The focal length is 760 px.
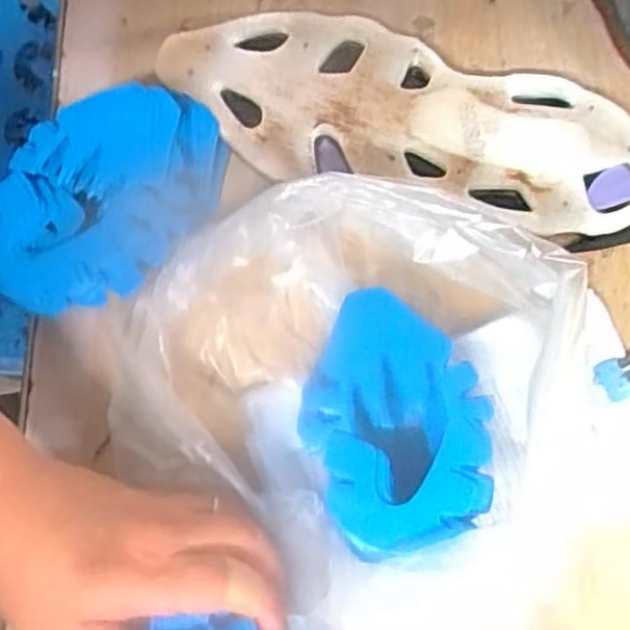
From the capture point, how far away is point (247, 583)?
317mm

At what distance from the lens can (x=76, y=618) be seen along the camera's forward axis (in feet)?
0.996

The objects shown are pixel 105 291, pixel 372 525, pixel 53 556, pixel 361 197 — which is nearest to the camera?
pixel 53 556

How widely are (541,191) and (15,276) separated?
0.288 m

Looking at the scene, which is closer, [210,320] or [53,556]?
[53,556]

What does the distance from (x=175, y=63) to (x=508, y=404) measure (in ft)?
0.911

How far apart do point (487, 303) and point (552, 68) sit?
0.164 metres

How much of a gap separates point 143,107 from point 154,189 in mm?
44

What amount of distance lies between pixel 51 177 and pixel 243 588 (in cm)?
23.7

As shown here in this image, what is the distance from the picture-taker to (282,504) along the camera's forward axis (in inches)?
14.18

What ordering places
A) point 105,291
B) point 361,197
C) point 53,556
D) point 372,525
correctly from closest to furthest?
point 53,556 → point 372,525 → point 361,197 → point 105,291

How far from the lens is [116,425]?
40.5 centimetres

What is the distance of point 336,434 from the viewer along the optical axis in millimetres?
345

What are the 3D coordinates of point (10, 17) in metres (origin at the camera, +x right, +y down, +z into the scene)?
(-0.415, -0.407, 1.053)

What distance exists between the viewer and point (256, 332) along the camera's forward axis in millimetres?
417

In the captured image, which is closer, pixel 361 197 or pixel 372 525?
pixel 372 525

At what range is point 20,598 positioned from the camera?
30.0 centimetres

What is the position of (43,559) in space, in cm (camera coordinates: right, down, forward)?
(-10.7, 9.6, 30.0)

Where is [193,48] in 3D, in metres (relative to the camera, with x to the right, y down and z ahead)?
(-0.073, -0.160, 0.461)

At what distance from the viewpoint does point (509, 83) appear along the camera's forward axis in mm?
455

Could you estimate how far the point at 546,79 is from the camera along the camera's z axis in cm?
45.3

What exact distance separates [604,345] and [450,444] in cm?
13.8

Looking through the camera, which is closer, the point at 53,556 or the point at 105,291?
the point at 53,556
